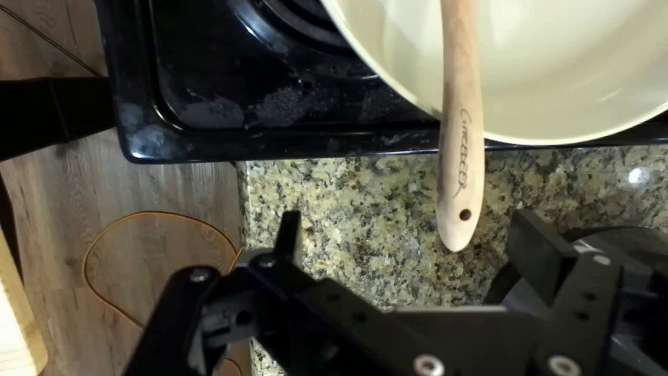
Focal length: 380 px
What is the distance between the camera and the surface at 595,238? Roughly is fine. The depth is 32 centimeters.
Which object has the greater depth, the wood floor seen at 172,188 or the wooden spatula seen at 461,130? Looks like the wood floor.
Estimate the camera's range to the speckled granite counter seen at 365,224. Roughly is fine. Maybe 34 centimeters.
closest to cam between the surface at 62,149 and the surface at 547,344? The closer one is the surface at 547,344.
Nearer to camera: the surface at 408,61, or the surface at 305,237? That's the surface at 408,61.
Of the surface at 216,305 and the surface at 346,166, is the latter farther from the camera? yep
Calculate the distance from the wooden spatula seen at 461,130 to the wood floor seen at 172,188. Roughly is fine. About 116 centimeters apart.
